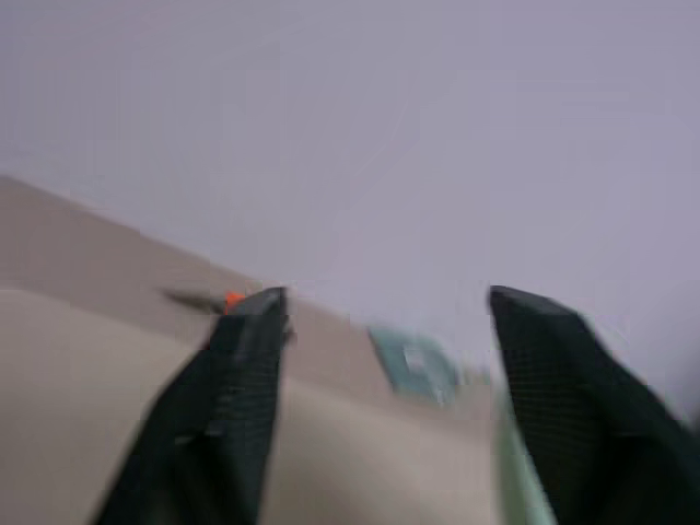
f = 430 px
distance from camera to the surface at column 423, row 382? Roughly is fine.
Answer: around 681 millimeters
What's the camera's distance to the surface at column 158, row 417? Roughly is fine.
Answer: around 63 millimeters
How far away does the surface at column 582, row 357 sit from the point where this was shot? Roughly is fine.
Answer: around 67 millimeters
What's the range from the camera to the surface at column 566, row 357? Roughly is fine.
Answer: around 69 millimeters
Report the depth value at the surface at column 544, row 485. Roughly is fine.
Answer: around 76 millimeters
